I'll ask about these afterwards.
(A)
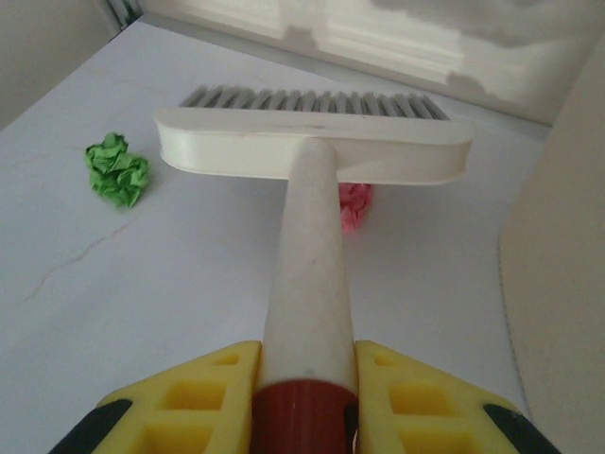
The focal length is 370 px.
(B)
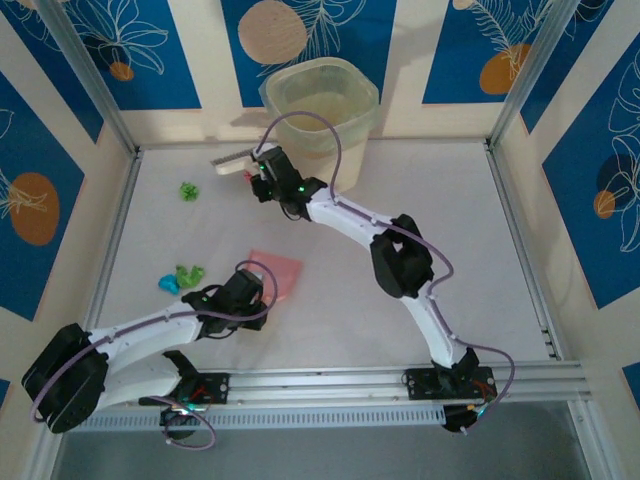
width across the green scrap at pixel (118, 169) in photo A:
2 inches
